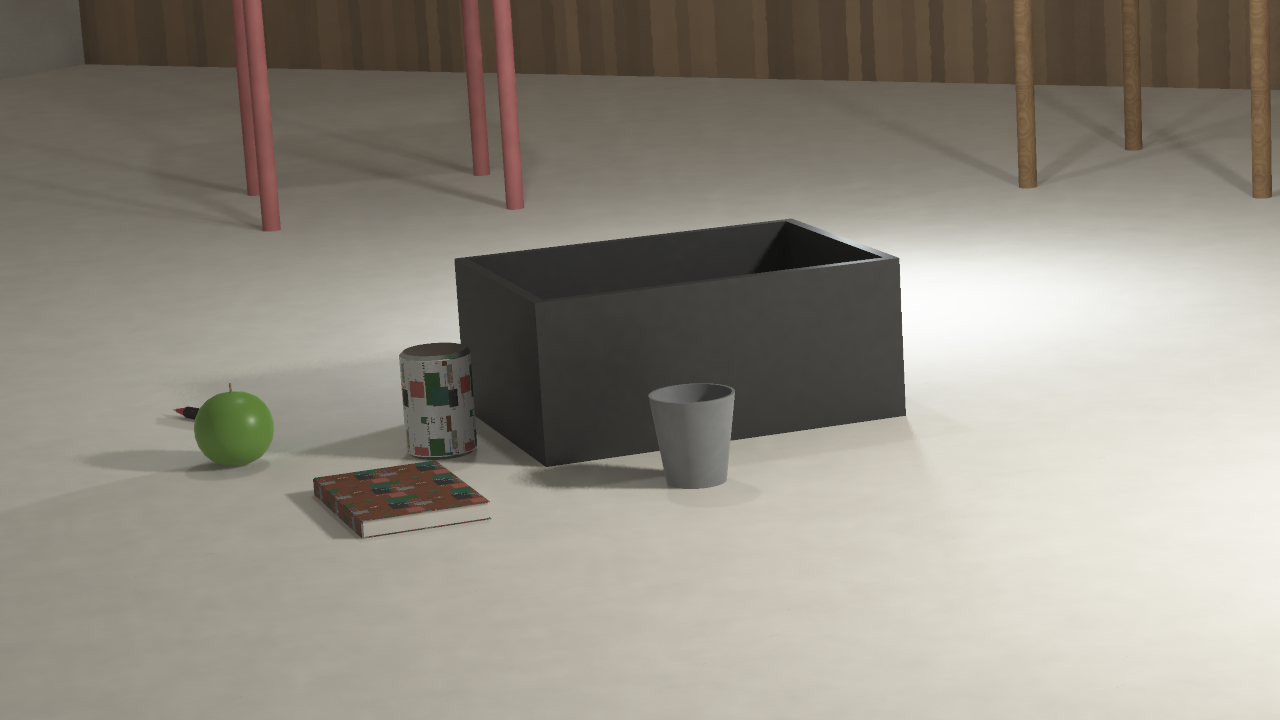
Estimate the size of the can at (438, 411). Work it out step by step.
Actual span ≈ 12.1 cm
Edges: (433, 343), (442, 459)
Span in pixels = √((442 − 433)² + (459 − 343)²) = 116 px
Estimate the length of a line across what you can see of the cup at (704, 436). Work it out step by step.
Actual span ≈ 7.1 cm
Edges: (657, 436), (730, 436)
Span in pixels = 730 − 657 = 73 px
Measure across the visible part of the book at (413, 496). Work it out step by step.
Actual span ≈ 13.8 cm
Edges: (330, 509), (472, 488)
Span in pixels = √((472 − 330)² + (509 − 488)²) = 144 px
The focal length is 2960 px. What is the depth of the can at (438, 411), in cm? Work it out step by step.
Depth = focal length × actual span / span in pixels = 2960 × 12.1 / 116 = 308.8 cm
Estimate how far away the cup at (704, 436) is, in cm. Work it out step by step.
Depth = focal length × actual span / span in pixels = 2960 × 7.1 / 73 = 287.9 cm
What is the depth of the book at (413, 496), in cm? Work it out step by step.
Depth = focal length × actual span / span in pixels = 2960 × 13.8 / 144 = 283.7 cm
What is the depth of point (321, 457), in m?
3.104
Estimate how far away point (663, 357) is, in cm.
302.7
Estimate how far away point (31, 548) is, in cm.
281.8
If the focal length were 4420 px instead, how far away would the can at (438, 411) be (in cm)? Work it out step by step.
Depth = focal length × actual span / span in pixels = 4420 × 12.1 / 116 = 461.1 cm
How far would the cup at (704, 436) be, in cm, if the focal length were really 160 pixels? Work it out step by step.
Depth = focal length × actual span / span in pixels = 160 × 7.1 / 73 = 15.6 cm
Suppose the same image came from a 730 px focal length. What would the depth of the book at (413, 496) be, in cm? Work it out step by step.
Depth = focal length × actual span / span in pixels = 730 × 13.8 / 144 = 70.0 cm
